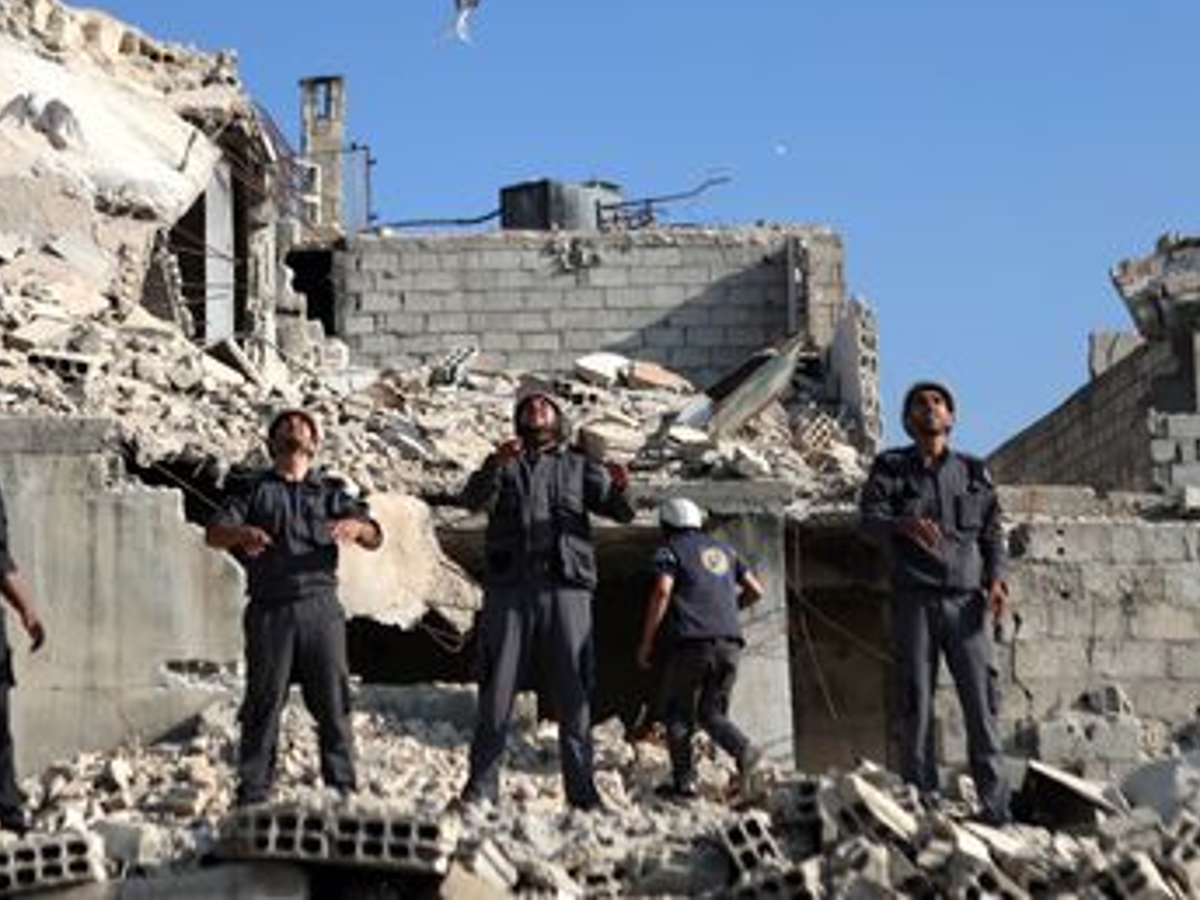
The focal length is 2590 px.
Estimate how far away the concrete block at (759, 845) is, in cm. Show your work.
Endpoints: (739, 814), (771, 872)
Physical size: about 19.0 cm
Apparent size = sqrt((771 - 739)^2 + (872 - 814)^2) = 66 px
Depth = focal length * physical size / apparent size = 2590 * 19.0 / 66 = 745.6 cm
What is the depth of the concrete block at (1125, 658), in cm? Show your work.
Endpoints: (1087, 660), (1161, 660)
Physical size: about 37.1 cm
Apparent size = 1161 - 1087 = 74 px
Depth = focal length * physical size / apparent size = 2590 * 37.1 / 74 = 1298.5 cm
